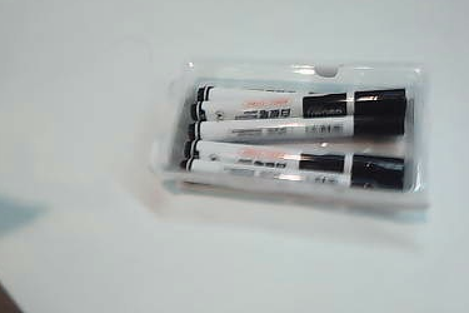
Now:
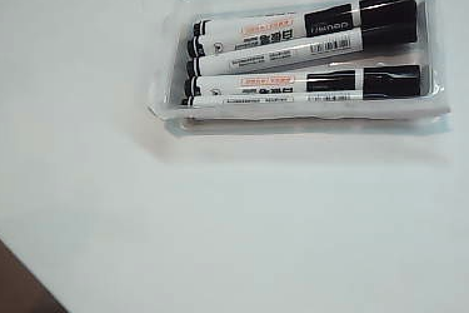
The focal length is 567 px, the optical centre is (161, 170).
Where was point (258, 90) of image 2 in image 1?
[253, 162]
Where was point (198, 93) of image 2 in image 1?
[197, 156]
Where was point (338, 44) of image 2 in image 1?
[331, 128]
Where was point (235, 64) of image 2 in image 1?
[234, 133]
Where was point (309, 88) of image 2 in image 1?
[301, 166]
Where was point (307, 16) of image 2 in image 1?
[305, 99]
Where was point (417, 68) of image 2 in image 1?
[402, 161]
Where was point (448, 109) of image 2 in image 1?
[427, 205]
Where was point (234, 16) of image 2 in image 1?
[237, 86]
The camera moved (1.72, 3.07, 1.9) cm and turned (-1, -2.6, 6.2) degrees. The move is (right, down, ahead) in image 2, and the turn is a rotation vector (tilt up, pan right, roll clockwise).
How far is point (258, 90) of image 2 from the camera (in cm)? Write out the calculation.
Match in image 1: (253, 162)
Lens distortion: small
Without the rotation = (253, 162) rotated by (1, 2.6, -6.2) degrees = (278, 141)
Shift in y = 141 - 90 = 51 px
Pixels from centre = 141 - 170 = -29 px
Depth = (focal length * move down - pixels from centre * move ahead) / shift = (567 * 3.07 - (-29) * 1.9) / 51 = (1740.69 - (-55.1)) / 51 = 1795.79 / 51 = 35.2 cm
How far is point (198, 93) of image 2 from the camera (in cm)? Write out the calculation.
Match in image 1: (197, 156)
Lens distortion: small
Without the rotation = (197, 156) rotated by (1, 2.6, -6.2) degrees = (221, 141)
Shift in y = 141 - 93 = 48 px
Pixels from centre = 141 - 170 = -29 px
Depth = (focal length * move down - pixels from centre * move ahead) / shift = (567 * 3.07 - (-29) * 1.9) / 48 = (1740.69 - (-55.1)) / 48 = 1795.79 / 48 = 37.4 cm
